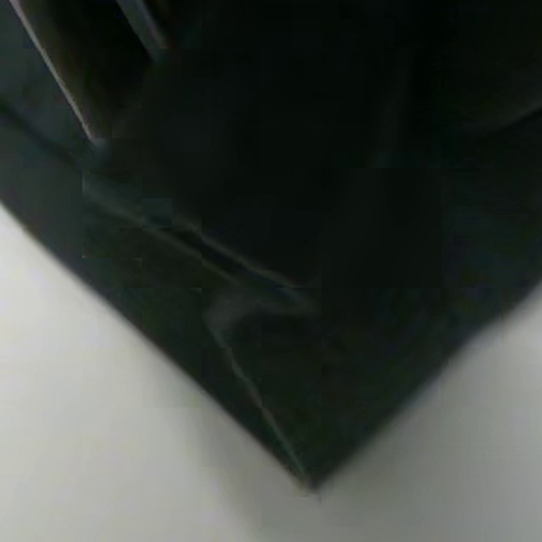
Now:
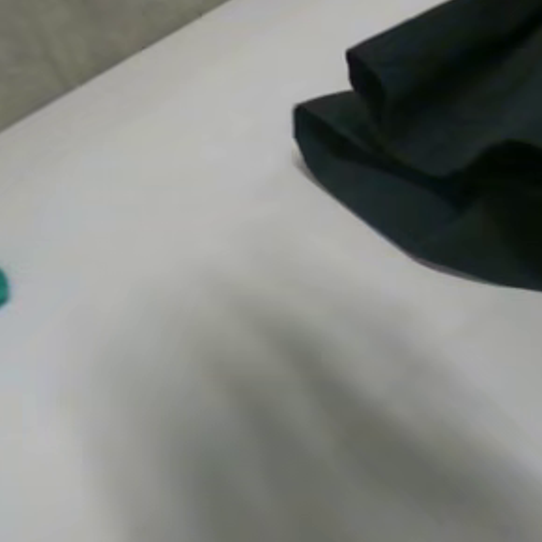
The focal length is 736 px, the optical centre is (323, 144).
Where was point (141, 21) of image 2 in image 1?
out of view
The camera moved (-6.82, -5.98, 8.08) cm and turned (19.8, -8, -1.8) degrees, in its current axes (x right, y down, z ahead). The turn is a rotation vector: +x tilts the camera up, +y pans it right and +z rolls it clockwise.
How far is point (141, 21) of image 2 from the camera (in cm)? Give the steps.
Match in image 1: out of view, so can't triangulate
Depth ≈ 72.3 cm
